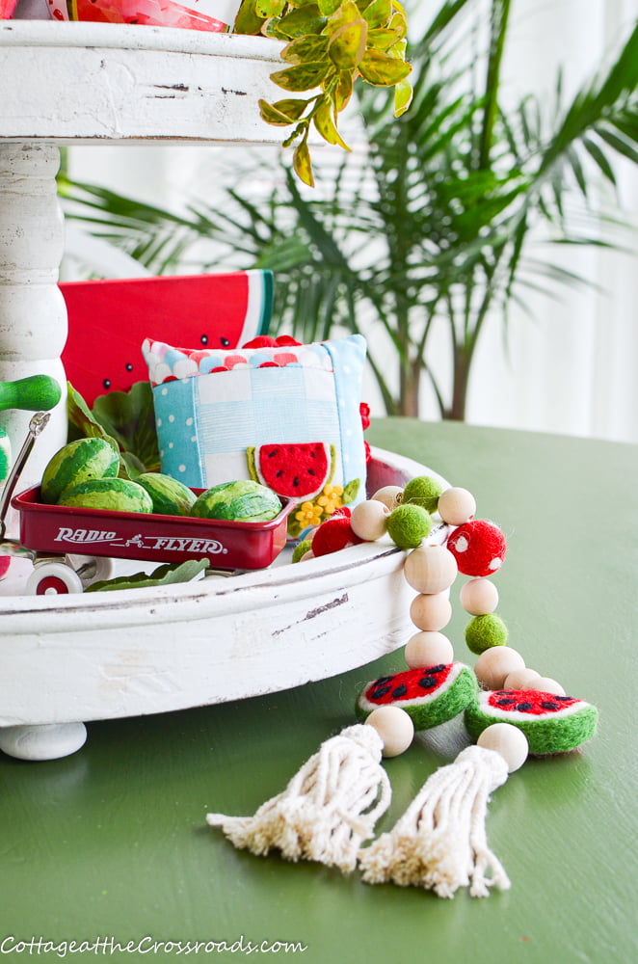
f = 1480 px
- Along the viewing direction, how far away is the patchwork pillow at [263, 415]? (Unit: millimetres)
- 807 mm
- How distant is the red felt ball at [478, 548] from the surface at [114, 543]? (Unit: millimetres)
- 163 mm
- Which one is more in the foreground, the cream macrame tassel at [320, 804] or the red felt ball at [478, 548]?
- the cream macrame tassel
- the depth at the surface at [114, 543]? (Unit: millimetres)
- 634 mm
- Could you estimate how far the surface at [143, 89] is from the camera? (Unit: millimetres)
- 608 mm
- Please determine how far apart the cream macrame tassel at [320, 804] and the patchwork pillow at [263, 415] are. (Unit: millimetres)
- 302 mm
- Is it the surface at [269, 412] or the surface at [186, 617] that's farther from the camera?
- the surface at [269, 412]
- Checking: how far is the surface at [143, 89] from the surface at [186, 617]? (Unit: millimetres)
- 218 mm
